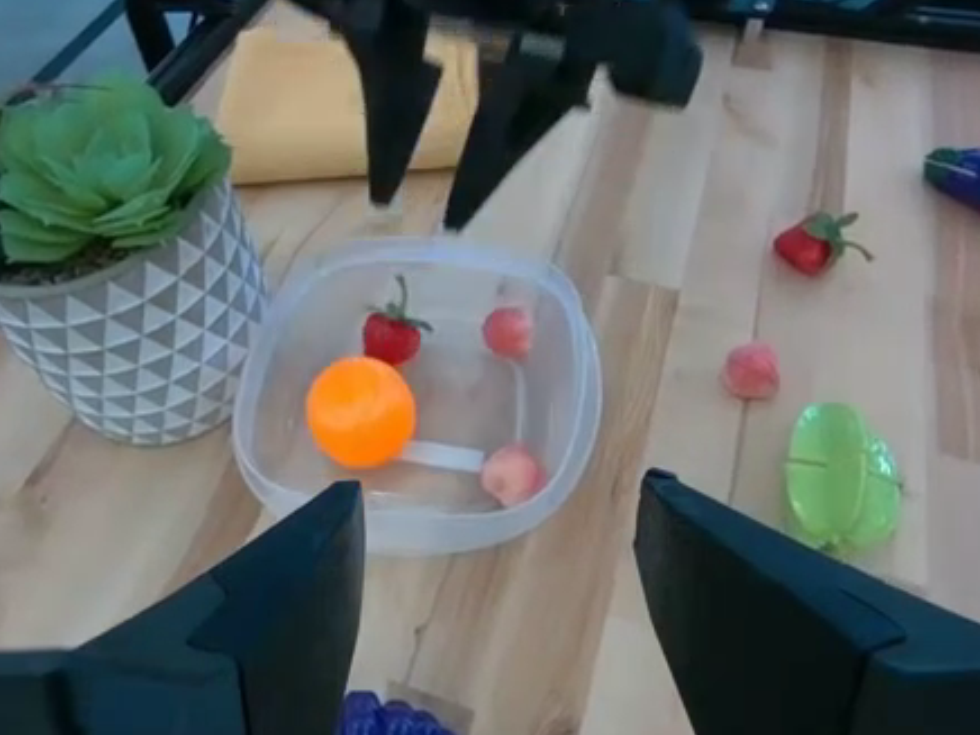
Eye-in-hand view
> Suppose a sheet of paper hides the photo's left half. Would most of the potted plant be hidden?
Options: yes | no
yes
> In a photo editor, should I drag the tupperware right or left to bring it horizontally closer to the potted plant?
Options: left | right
left
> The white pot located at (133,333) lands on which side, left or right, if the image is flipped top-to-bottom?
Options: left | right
left
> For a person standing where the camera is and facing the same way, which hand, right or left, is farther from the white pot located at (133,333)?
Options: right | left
right
